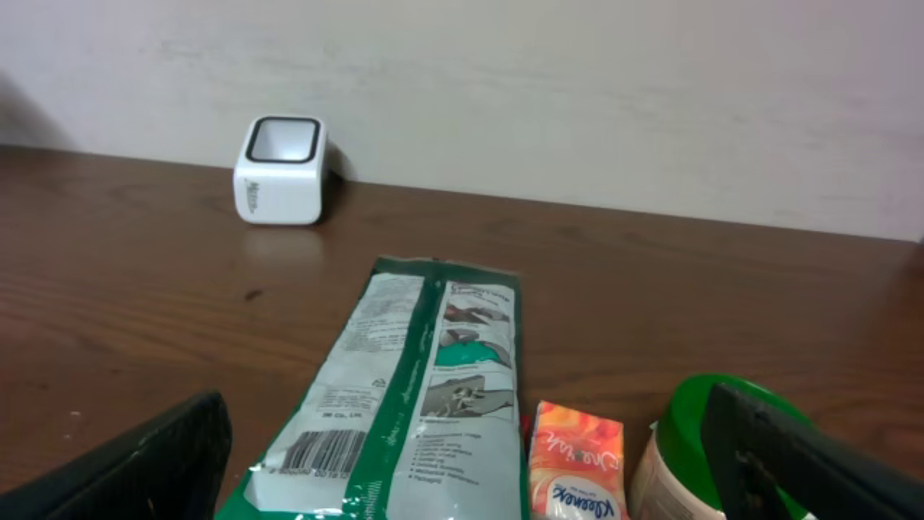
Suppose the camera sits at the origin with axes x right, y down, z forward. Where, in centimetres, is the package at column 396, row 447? (-3.1, 9.5, 23.6)
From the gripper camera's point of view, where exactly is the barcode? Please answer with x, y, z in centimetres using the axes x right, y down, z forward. (-6.7, 9.8, 23.1)
